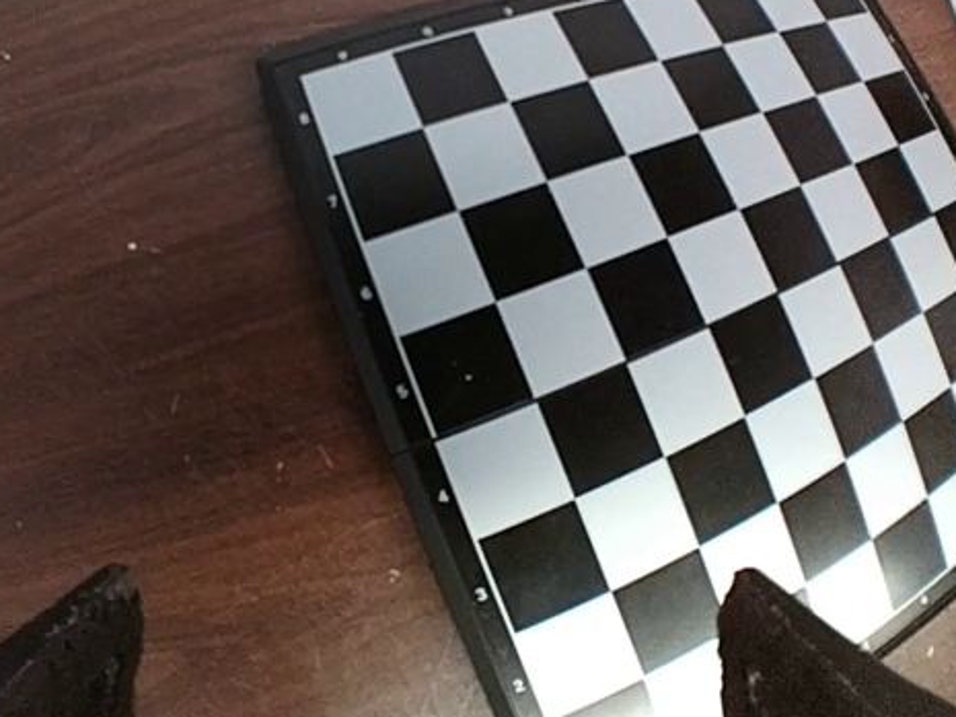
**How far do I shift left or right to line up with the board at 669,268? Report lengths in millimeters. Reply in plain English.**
Laterally, the board at 669,268 lies away from the gripper tips by 77 mm to the right.

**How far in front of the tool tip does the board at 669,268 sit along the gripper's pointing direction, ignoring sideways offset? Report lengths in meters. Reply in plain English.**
Along the gripper's pointing direction, the board at 669,268 lies ahead of the fingertips by 0.135 m.

